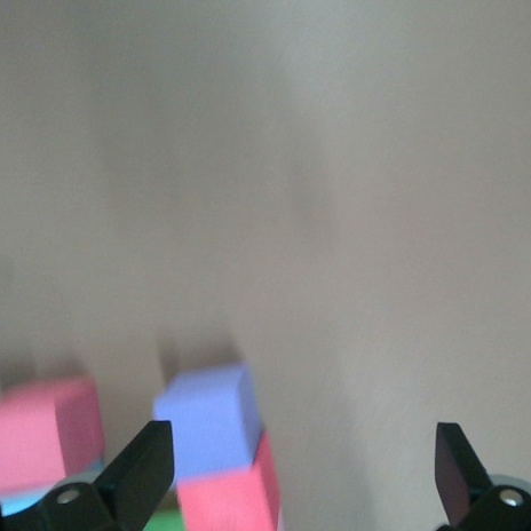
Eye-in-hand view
**Question:** Figure out the distance from the fingertips to the red block at (230,509). Report lengths in m. Roughly is fine.
**Answer:** 0.18 metres.

